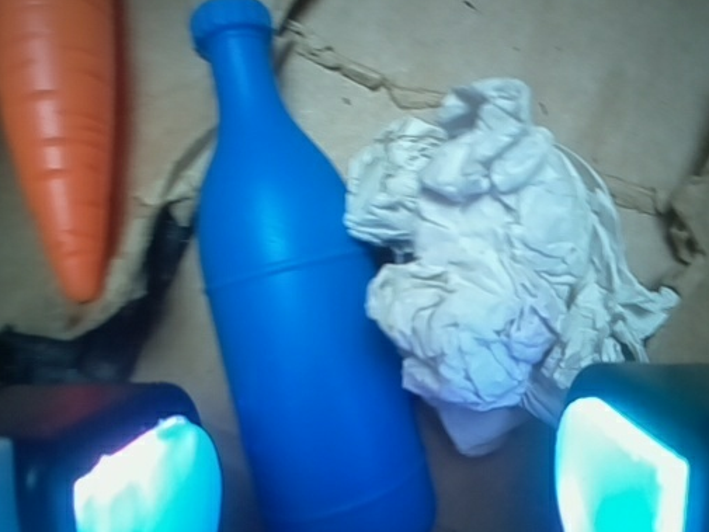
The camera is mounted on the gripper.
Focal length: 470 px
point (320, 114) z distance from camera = 110 mm
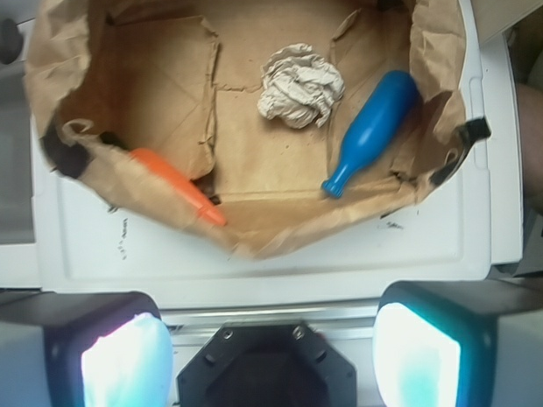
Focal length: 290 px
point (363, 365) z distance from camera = 255 mm
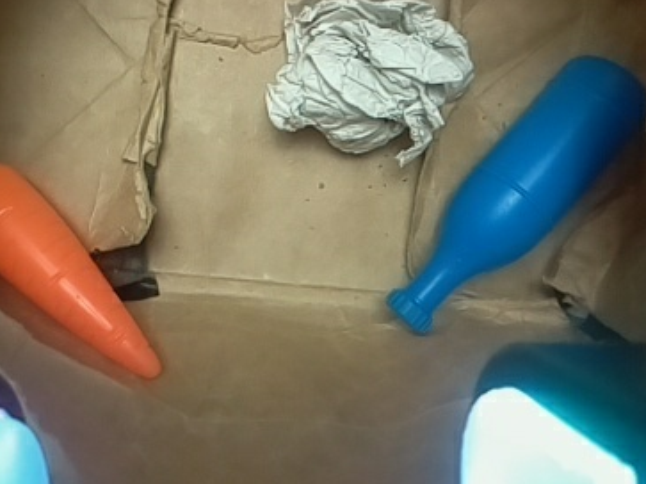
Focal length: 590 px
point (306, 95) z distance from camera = 191 mm
